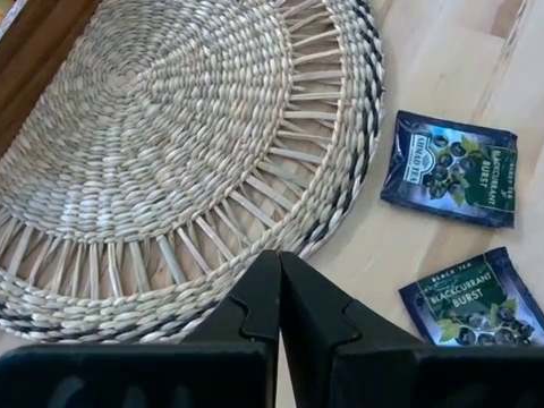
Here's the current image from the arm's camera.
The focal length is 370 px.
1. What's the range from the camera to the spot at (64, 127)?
27 cm.
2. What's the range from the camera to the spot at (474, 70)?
26 cm.
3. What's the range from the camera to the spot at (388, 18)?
27 cm.
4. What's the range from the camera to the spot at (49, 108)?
27 cm.
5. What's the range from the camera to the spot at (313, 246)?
23 cm.
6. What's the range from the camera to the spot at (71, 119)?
27 cm.
